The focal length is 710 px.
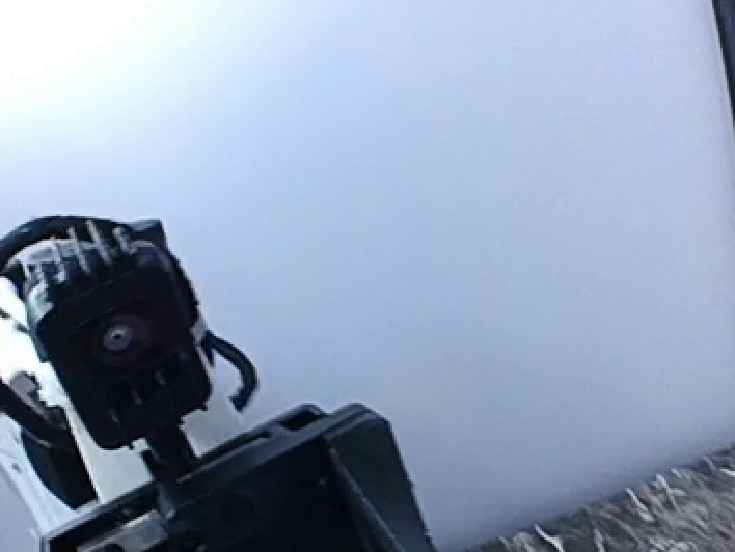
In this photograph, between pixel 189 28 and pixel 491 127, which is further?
pixel 491 127

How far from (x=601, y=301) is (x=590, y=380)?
3.68 inches

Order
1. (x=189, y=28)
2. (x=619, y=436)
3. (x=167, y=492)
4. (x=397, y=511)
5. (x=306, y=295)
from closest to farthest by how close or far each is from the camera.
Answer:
(x=397, y=511) < (x=167, y=492) < (x=189, y=28) < (x=306, y=295) < (x=619, y=436)

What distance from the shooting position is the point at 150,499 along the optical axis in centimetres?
19.9

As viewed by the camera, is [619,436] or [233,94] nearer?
[233,94]

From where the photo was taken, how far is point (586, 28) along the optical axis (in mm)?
712

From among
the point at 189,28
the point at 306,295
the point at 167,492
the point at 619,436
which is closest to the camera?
the point at 167,492

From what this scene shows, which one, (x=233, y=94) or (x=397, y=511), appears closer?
(x=397, y=511)

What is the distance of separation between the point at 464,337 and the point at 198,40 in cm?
40.8

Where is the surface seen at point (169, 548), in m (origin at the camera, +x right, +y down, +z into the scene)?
(-0.057, 0.076, 0.186)

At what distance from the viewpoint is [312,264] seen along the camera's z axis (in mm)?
709

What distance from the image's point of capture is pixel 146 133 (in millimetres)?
655

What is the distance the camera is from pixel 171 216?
67.3 centimetres

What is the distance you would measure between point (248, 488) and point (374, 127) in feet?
1.776

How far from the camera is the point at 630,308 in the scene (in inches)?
30.81

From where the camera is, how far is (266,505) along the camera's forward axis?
0.650 ft

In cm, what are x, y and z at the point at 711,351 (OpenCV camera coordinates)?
(42.9, 9.2, 81.4)

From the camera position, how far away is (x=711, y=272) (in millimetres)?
797

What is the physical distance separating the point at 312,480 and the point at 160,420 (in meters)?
0.049

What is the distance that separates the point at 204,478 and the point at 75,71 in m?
0.555

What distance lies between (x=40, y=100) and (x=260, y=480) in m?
0.568

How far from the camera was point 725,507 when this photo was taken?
2.190 ft

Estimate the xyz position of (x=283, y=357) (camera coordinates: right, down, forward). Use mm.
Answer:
(-86, 83, 720)
